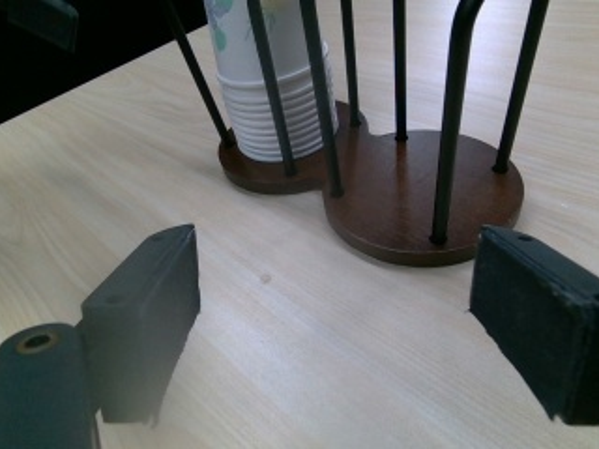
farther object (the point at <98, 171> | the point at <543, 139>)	the point at <98, 171>
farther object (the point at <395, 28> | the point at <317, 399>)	the point at <395, 28>
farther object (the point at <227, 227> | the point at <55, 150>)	the point at <55, 150>
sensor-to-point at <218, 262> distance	0.225 m
